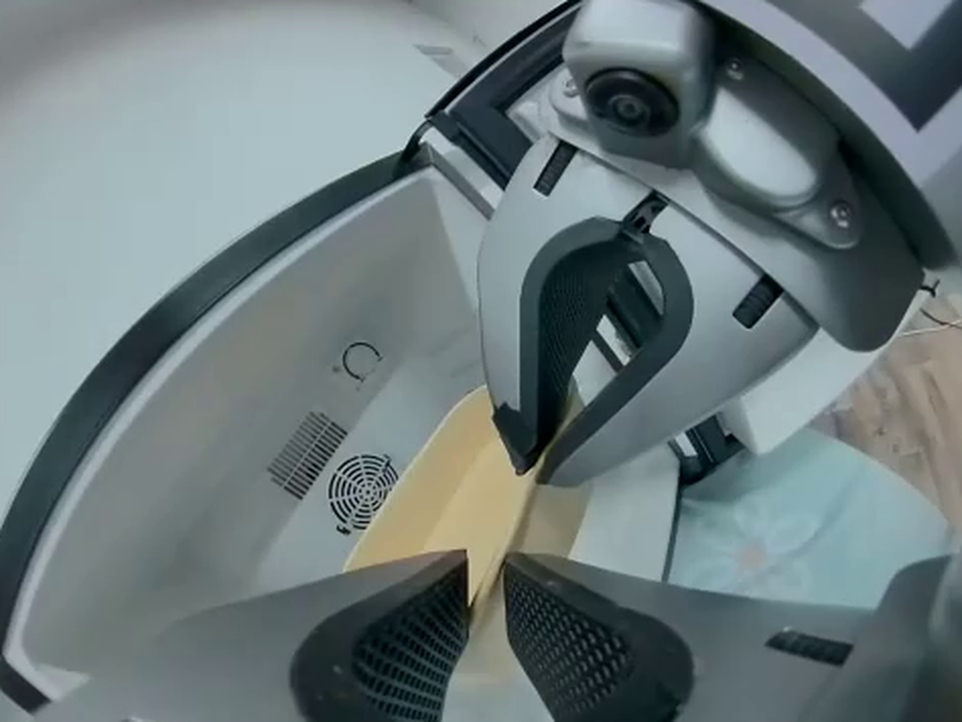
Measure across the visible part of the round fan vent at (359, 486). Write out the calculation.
Actual size ≈ 8.1 cm
Endpoints: (338, 518), (380, 455)
Apparent size = √((380 - 338)² + (518 - 455)²) = 76 px
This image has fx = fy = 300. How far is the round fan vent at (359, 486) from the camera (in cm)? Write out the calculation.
Depth = focal length · actual size / apparent size = 300 · 8.1 / 76 = 32.0 cm
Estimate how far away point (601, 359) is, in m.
0.281
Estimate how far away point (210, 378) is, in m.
0.119
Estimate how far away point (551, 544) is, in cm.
12.0
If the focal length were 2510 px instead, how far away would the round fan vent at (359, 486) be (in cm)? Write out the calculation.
Depth = focal length · actual size / apparent size = 2510 · 8.1 / 76 = 267.5 cm
